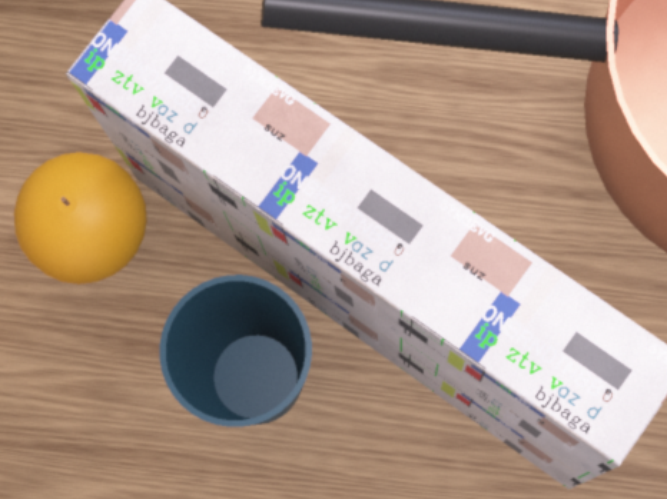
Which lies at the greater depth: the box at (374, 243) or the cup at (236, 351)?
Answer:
the cup
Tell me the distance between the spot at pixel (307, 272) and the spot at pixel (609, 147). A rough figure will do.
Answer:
roughly 7 in
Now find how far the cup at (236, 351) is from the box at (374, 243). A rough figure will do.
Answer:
roughly 8 in
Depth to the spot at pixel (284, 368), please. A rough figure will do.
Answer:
roughly 32 in
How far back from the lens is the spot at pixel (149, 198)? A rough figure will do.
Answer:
roughly 33 in
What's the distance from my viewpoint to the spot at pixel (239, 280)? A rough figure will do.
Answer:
roughly 28 in
